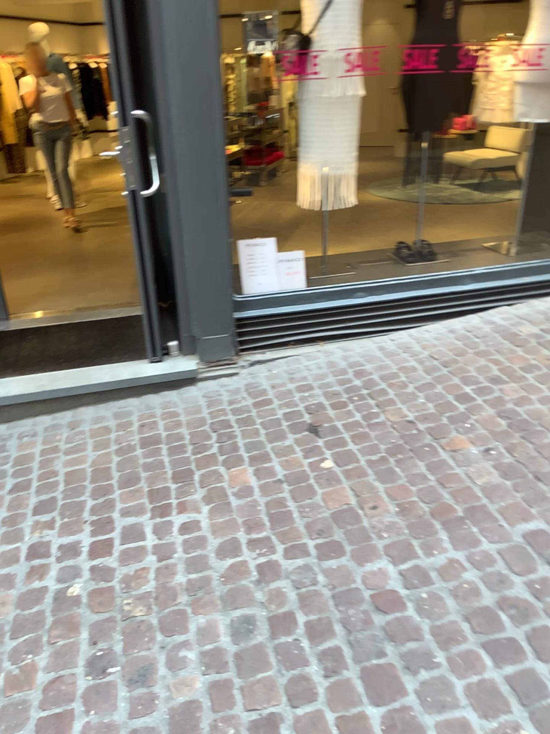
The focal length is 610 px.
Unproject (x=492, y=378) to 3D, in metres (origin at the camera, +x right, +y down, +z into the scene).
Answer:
(1.05, 0.09, 2.91)

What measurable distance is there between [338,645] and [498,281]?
105 inches

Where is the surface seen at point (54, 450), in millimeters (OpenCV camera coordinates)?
(-1000, 415, 2764)

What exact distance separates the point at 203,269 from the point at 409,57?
1.66 meters

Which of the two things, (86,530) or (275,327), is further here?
(275,327)

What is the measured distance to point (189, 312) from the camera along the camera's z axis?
3148mm

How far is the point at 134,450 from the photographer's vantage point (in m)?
2.71

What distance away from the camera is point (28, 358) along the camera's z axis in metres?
3.35

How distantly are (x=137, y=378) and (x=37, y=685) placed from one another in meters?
1.66

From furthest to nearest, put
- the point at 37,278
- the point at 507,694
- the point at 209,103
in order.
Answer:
the point at 37,278
the point at 209,103
the point at 507,694

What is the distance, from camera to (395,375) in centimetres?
307

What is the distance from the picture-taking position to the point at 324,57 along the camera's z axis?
3.12 m

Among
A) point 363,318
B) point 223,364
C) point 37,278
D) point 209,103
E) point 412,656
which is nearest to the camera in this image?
point 412,656

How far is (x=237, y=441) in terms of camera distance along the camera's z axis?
2705 mm

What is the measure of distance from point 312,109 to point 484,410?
5.91 ft

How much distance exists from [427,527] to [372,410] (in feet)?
2.58

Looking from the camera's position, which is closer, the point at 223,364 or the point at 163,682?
the point at 163,682

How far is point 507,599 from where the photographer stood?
1819mm

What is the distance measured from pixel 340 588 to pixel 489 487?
721 mm

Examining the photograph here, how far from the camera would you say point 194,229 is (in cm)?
297

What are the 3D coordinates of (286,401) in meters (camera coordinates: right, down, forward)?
(0.06, 0.21, 2.96)

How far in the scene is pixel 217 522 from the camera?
89.0 inches

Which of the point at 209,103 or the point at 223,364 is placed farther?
the point at 223,364
